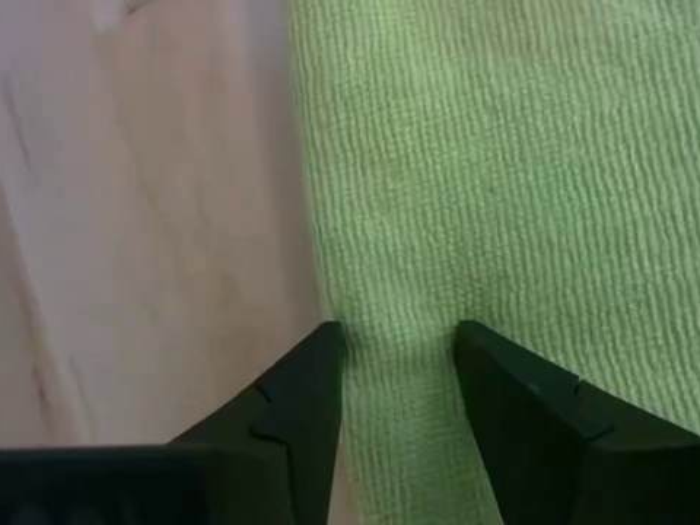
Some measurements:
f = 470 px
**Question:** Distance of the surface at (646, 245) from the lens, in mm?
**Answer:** 98 millimeters

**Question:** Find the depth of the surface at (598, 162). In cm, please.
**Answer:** 10.2 centimeters

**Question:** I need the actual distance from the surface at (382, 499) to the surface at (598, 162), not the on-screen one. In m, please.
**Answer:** 0.089 meters

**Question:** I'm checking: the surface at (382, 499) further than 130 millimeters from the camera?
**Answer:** no

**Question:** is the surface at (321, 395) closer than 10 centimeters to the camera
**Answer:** yes

